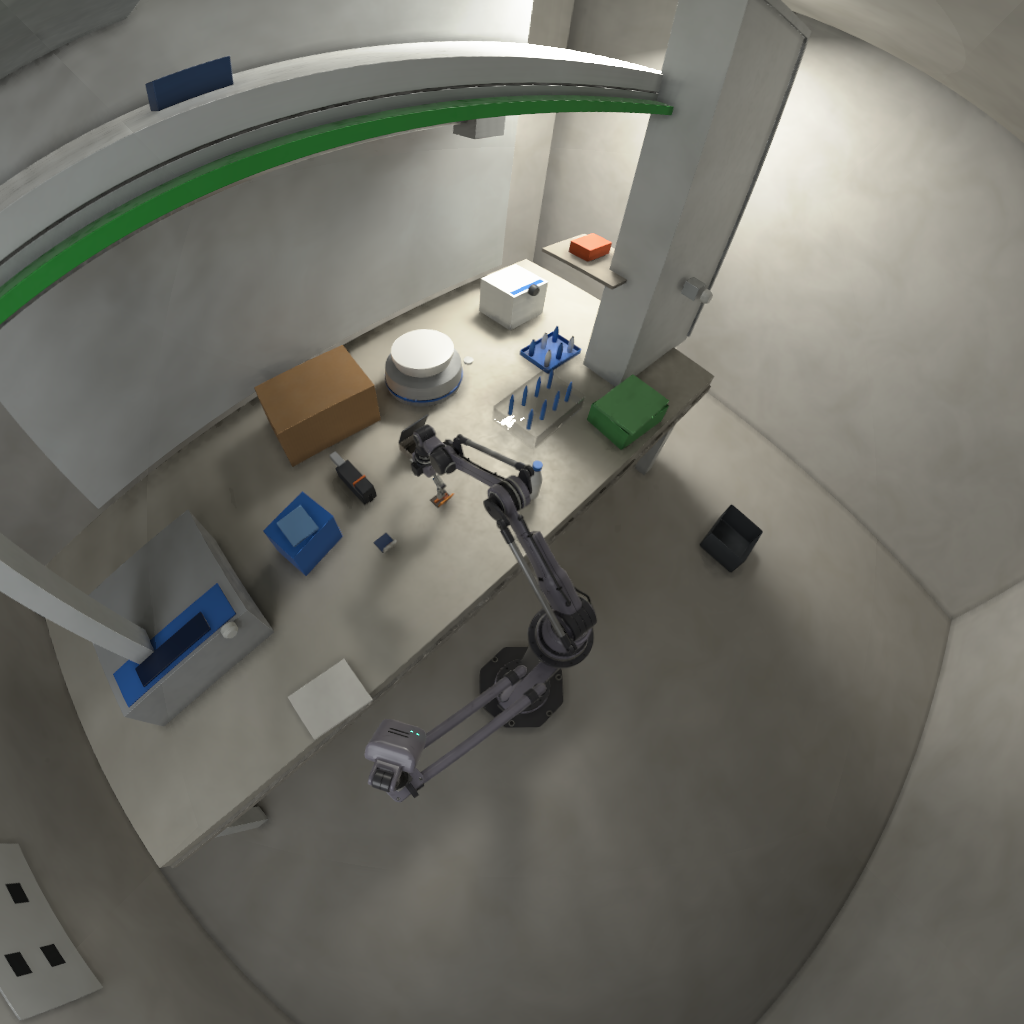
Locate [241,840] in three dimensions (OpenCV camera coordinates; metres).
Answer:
(-1.158, 1.406, 1.399)

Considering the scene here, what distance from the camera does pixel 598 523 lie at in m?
2.372

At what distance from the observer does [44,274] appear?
11.52 inches

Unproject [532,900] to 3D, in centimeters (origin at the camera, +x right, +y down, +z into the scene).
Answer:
(8.4, 158.9, 143.4)

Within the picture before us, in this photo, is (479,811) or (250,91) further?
(479,811)

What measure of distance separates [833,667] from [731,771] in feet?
2.910

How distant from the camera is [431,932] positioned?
4.326 feet

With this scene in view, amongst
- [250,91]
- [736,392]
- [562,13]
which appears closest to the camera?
[250,91]

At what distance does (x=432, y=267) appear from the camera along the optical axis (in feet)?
5.798

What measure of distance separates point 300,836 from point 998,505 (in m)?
4.012

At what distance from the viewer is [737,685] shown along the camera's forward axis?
1984mm

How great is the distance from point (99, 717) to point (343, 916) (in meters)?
1.233

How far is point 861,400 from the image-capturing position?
7.039 ft

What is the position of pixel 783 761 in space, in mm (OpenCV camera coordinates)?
(1338, 1229, 1788)

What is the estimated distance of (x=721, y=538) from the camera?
239.8 cm

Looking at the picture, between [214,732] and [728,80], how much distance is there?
89.29 inches

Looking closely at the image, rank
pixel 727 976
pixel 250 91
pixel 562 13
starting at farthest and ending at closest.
1. pixel 562 13
2. pixel 727 976
3. pixel 250 91

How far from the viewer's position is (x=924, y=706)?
193.2cm

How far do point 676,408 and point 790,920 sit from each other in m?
2.557

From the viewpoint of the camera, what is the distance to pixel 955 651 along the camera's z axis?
2.014m

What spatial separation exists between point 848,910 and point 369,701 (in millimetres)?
2608

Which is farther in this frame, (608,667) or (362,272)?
(608,667)

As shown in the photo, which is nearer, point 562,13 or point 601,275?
point 601,275
